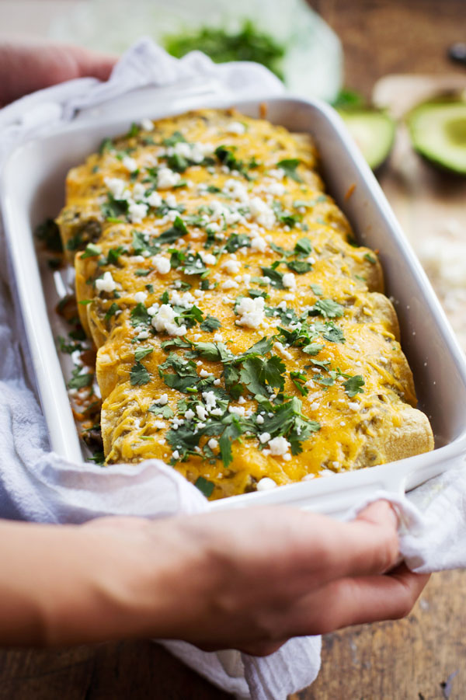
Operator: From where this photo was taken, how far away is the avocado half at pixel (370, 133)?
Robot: 1.021 meters
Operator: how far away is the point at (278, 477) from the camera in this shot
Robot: 0.632 meters
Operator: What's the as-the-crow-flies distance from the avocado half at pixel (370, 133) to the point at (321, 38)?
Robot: 0.217 meters
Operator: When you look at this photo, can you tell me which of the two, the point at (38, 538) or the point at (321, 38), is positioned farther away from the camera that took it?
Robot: the point at (321, 38)
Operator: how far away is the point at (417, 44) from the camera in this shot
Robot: 1.227 meters
